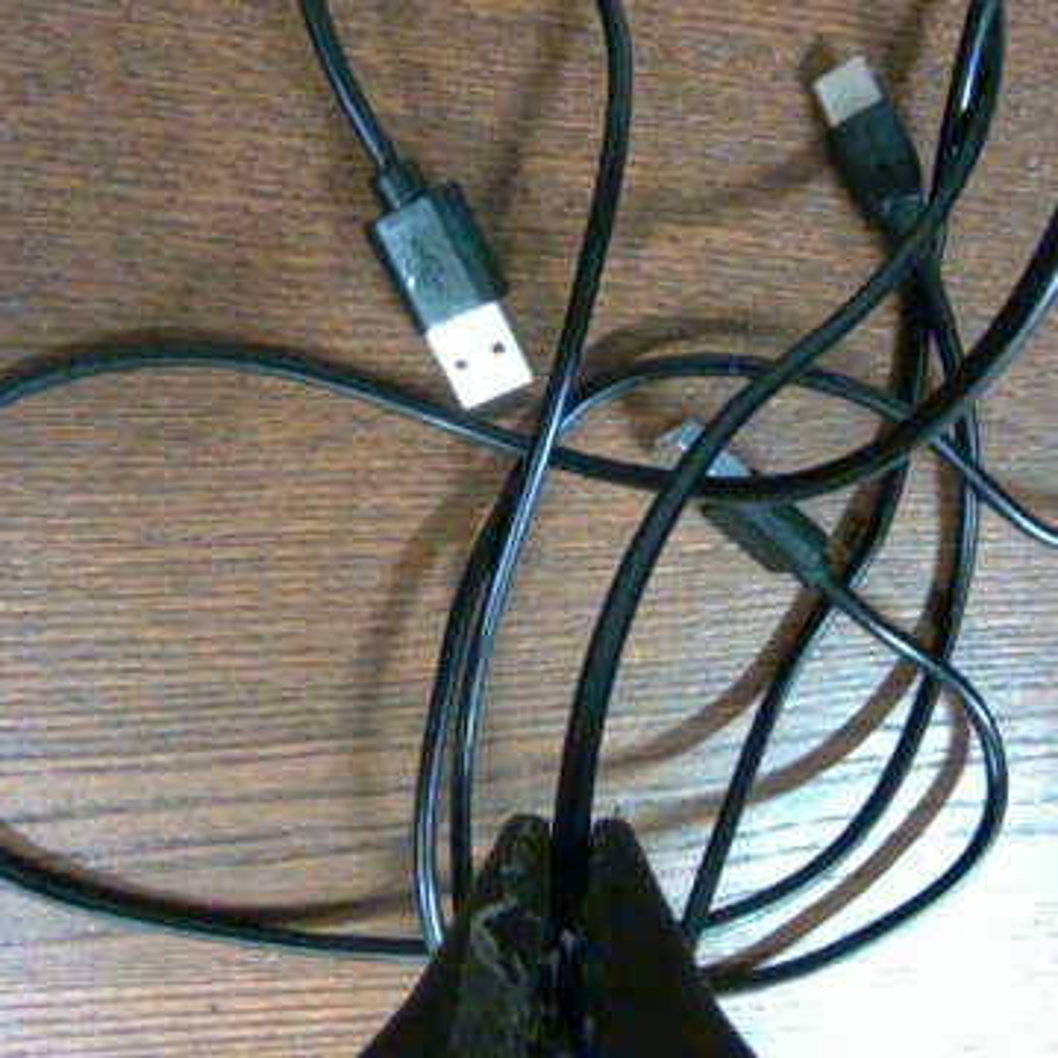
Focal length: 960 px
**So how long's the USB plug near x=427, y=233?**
3.6 centimeters

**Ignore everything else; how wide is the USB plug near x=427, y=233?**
1.4 centimeters

